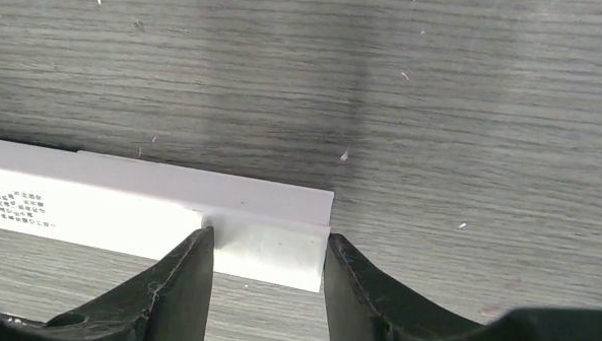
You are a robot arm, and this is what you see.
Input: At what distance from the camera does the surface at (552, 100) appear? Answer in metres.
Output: It's roughly 0.134 m from the lens.
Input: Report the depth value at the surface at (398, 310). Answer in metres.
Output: Approximately 0.082 m.
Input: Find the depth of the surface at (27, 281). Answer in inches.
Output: It's roughly 8.5 in from the lens.
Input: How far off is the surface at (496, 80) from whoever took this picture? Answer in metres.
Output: Close to 0.134 m.
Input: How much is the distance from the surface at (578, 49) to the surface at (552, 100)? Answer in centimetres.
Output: Around 1.5 cm.
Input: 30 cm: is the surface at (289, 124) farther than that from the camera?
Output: no
